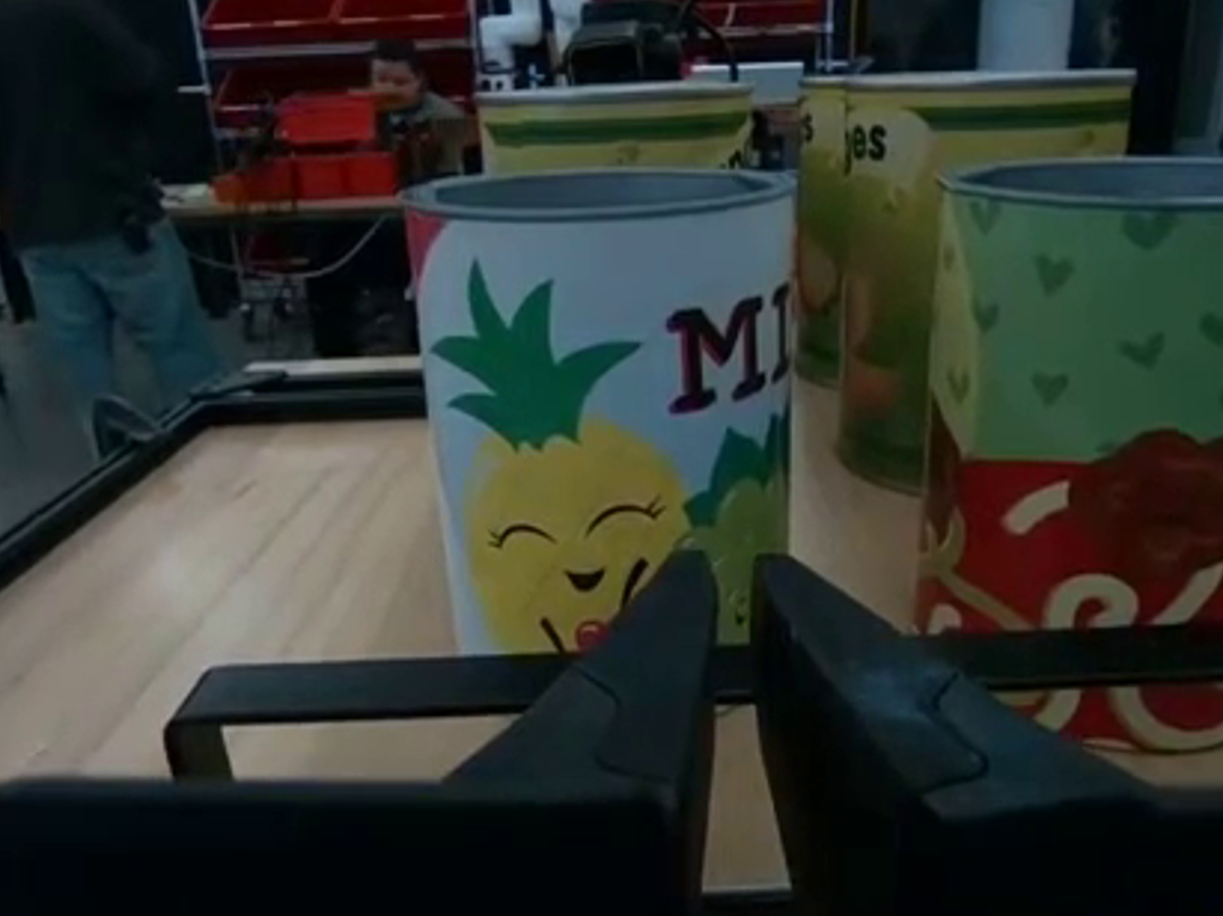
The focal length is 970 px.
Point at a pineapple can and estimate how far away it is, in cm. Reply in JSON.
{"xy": [593, 417], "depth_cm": 14.7}
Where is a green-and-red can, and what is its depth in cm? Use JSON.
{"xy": [1156, 447], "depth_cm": 14.2}
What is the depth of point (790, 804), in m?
0.090
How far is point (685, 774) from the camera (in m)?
0.061
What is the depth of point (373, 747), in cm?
38.0
